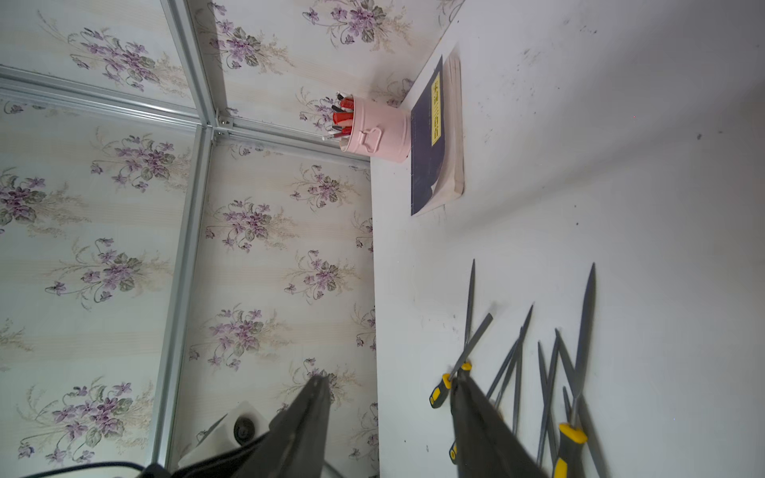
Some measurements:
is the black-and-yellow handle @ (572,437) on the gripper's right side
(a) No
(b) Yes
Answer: b
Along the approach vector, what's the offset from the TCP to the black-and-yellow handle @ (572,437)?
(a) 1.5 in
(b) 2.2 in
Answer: b
